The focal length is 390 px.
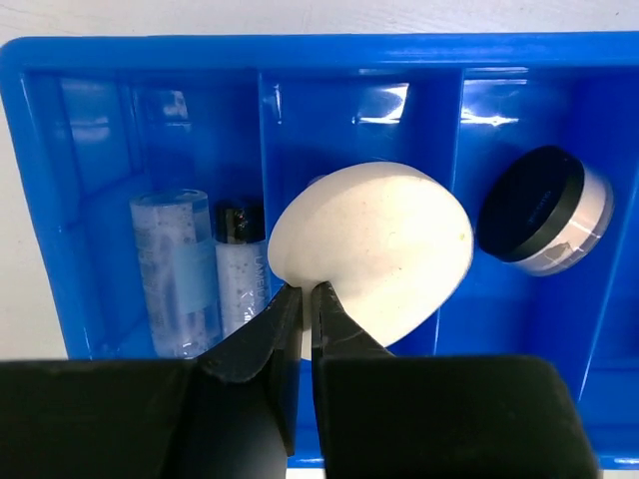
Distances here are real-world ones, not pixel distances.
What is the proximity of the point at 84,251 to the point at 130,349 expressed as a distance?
0.065 metres

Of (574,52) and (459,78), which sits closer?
(574,52)

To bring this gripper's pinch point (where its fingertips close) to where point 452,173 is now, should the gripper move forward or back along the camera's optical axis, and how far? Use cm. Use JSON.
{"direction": "forward", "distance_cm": 1.8}

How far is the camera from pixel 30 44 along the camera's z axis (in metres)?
0.134

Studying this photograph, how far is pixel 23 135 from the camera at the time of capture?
5.65 inches

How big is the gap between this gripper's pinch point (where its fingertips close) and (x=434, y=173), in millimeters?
90

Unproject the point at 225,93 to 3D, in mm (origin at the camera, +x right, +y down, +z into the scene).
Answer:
(-53, -83, 212)

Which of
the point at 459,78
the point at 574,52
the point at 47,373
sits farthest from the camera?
the point at 459,78

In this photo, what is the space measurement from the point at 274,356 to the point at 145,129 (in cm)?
18.8

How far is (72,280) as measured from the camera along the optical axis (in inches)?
6.52

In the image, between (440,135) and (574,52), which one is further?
(440,135)

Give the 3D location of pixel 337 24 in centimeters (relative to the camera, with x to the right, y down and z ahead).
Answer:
(0.8, -11.5, 20.1)

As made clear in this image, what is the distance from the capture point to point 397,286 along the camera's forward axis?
0.146 m

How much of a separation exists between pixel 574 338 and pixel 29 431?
246 millimetres

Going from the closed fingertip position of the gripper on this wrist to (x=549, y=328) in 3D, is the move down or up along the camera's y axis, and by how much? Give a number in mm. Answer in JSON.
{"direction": "down", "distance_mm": 34}

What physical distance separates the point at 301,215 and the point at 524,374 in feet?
0.351

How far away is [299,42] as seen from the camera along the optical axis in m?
0.134

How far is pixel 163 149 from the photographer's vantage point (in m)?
0.222

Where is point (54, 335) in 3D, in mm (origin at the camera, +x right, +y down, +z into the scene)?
(-188, 64, 271)

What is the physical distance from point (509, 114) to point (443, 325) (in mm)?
135

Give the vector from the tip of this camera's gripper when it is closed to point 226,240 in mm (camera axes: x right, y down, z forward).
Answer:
(-45, -18, 59)

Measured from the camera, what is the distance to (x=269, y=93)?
0.561ft

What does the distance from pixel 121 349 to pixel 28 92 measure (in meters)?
0.125

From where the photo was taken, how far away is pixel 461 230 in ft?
0.486

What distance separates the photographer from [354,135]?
8.60 inches

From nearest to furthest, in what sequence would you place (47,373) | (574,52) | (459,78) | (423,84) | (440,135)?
(47,373) → (574,52) → (459,78) → (440,135) → (423,84)

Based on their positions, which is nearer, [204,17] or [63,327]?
[63,327]
